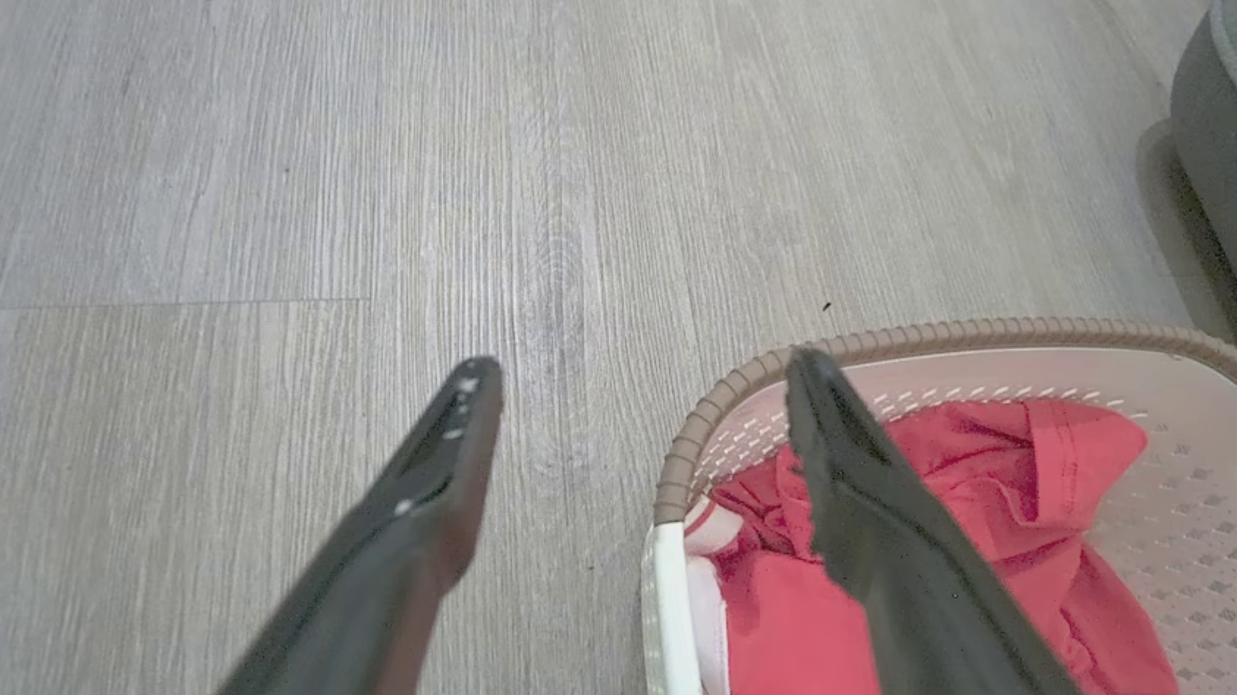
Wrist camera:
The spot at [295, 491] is 0.0 centimetres above the floor.
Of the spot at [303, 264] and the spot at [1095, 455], the spot at [1095, 455] is higher.
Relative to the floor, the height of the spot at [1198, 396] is 13.8 centimetres.
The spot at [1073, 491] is 10.9 centimetres above the floor.
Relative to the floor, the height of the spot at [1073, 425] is 11.3 centimetres.
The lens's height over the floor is 38.8 centimetres.
